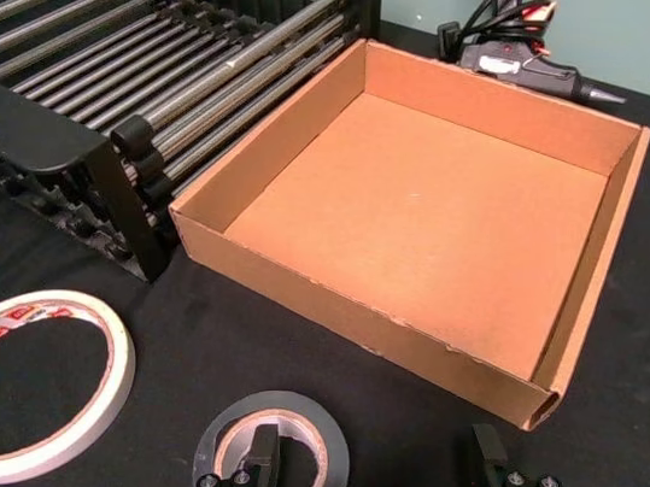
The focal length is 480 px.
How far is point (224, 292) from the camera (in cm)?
25.3
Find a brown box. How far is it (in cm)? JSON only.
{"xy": [432, 207], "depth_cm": 29.2}
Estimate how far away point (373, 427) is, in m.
0.211
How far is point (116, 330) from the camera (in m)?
0.226
